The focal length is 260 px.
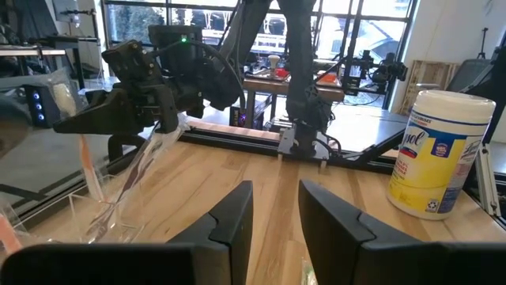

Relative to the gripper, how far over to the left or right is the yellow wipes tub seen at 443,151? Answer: Best guess: 11.2 in right.
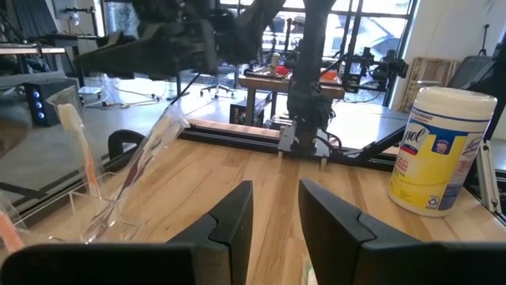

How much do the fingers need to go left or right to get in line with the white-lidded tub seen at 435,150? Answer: About 10.9 in right, I think.
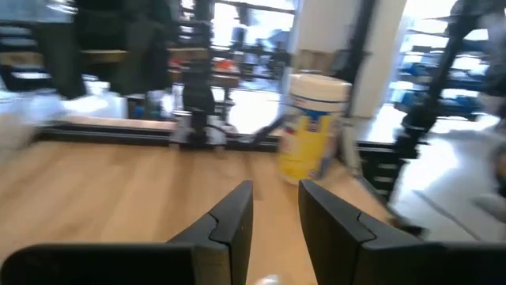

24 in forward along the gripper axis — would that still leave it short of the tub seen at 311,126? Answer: Nope.
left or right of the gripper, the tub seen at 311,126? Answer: Right for the tub seen at 311,126.
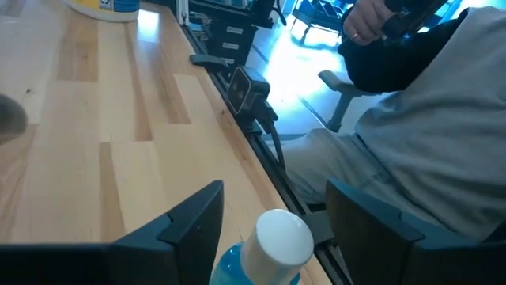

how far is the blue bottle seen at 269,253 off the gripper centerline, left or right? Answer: That's 0.2 in left.
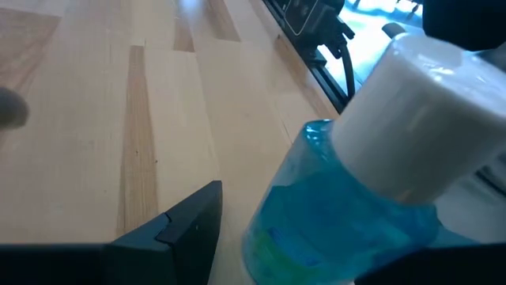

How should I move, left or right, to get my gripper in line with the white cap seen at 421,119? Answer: right
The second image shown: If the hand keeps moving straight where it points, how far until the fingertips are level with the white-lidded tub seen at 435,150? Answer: 11.1 in ahead.
